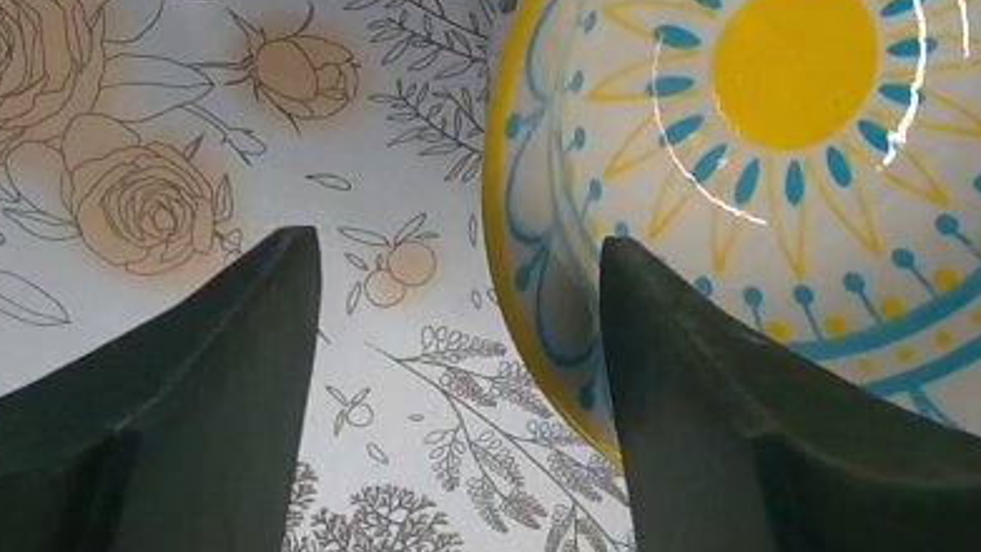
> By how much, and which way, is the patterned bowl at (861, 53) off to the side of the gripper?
0.071m to the right
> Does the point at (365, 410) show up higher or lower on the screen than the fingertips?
lower
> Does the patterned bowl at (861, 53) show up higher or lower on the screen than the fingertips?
higher
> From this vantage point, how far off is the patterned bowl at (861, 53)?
about 0.172m
